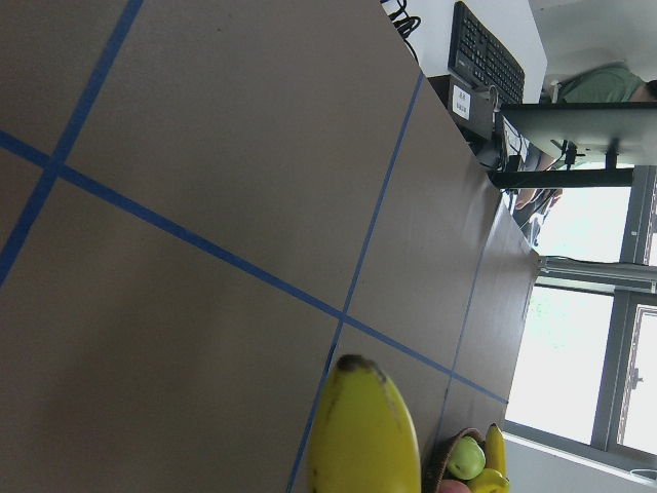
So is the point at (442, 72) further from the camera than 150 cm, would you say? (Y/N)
N.

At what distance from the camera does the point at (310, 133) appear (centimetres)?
55 cm.

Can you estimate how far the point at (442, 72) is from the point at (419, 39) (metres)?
0.11 m.

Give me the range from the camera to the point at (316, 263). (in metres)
0.58 m.

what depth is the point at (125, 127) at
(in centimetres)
38 cm.

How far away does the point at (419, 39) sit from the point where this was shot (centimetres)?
90 cm.

